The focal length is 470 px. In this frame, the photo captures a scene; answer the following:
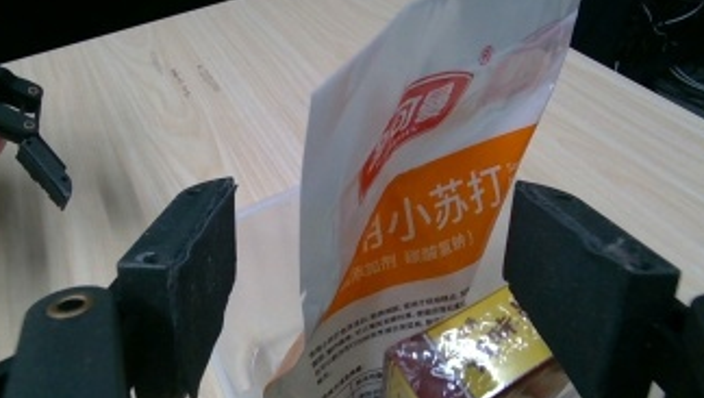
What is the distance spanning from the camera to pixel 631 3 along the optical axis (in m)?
1.176

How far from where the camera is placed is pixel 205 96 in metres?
0.409

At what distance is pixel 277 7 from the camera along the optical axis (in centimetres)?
52.1

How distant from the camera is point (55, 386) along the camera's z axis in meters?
0.049

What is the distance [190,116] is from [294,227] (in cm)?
22.0

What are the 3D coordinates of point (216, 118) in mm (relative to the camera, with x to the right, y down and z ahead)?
(-114, -67, 387)

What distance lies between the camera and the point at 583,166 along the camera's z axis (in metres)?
0.348

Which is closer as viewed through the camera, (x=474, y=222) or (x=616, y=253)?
(x=616, y=253)

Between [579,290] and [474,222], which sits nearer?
[579,290]

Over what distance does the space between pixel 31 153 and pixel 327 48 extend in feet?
0.941

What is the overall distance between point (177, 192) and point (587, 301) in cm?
30.3

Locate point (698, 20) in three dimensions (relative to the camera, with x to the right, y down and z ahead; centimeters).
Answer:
(100.1, -51.8, 139.2)

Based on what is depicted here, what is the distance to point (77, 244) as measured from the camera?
30.1 centimetres

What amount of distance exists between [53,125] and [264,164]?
195 millimetres

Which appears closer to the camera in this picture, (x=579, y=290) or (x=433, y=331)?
(x=579, y=290)

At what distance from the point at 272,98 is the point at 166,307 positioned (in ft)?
1.170

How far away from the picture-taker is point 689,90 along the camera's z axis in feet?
4.787

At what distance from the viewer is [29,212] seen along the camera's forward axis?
319mm

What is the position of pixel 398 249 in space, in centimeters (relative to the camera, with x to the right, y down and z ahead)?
(1.3, 1.4, 13.3)

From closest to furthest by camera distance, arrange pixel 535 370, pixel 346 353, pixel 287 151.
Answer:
pixel 535 370 < pixel 346 353 < pixel 287 151

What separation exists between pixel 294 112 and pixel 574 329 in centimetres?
33.5

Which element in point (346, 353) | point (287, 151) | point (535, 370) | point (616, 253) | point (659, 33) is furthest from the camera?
point (659, 33)

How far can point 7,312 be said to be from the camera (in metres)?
0.268
